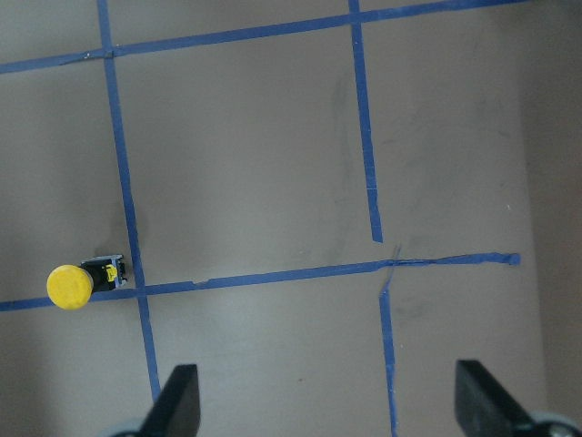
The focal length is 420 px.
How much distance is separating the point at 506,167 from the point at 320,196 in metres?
0.179

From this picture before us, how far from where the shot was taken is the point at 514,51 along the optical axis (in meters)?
0.393

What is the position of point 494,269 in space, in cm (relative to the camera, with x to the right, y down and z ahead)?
(19.7, 4.8, 41.2)

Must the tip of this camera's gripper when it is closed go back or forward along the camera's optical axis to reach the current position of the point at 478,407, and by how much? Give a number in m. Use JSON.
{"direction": "back", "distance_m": 0.034}

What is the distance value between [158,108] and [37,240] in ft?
0.604

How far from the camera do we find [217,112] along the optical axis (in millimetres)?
411

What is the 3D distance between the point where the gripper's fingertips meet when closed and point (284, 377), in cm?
29.0

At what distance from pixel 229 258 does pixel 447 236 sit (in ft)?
0.707

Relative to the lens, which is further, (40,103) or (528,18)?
(40,103)

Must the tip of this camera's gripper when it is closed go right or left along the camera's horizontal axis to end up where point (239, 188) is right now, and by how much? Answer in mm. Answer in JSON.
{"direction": "left", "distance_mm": 64}

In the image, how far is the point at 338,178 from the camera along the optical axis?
41.1cm

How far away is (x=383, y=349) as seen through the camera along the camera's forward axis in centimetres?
42.4

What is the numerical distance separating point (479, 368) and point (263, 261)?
298mm

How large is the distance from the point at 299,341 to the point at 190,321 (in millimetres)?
113

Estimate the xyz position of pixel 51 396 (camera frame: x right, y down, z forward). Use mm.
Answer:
(-255, 186, 444)

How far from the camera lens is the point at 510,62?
15.52 inches

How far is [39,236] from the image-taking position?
0.430m

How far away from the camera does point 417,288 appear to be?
0.417 metres

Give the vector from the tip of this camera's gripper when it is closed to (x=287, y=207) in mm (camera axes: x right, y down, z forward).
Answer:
(-17, -71, 255)

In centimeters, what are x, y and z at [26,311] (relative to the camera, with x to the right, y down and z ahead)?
(-27.6, 9.5, 43.7)

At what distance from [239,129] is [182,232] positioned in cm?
11.7

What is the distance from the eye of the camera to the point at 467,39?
1.293ft

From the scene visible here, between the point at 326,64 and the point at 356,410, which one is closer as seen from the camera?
the point at 326,64

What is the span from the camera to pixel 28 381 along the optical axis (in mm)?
444
